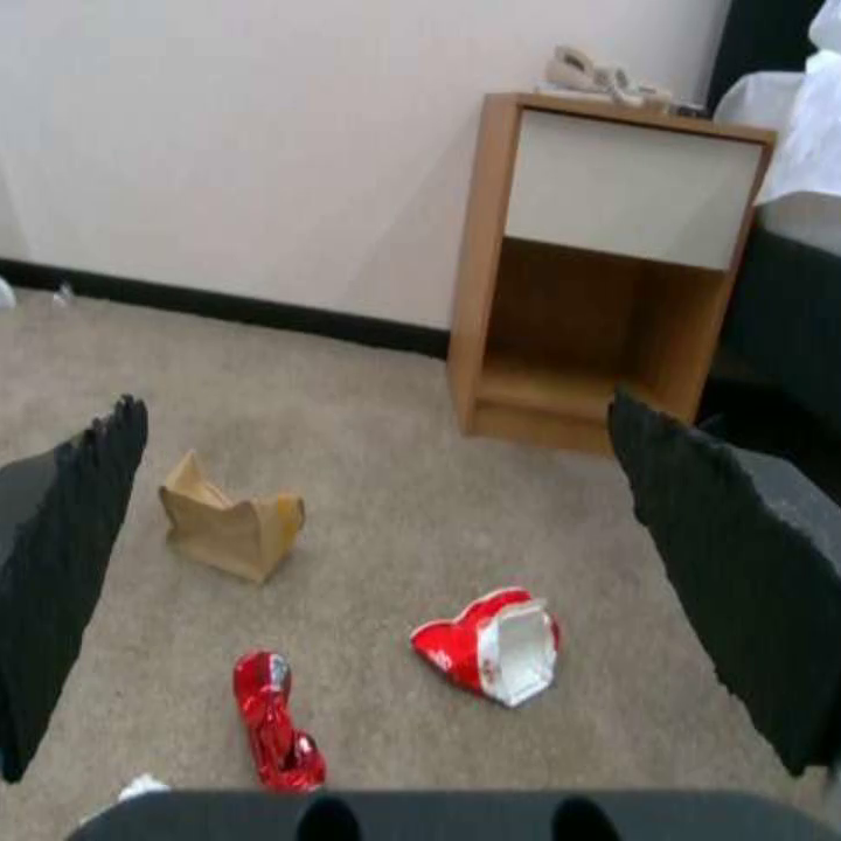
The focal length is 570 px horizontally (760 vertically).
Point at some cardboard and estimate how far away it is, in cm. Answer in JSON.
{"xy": [230, 530], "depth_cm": 67.3}
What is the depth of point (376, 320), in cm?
134.6
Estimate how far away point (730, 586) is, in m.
0.09
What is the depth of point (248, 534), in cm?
66.8
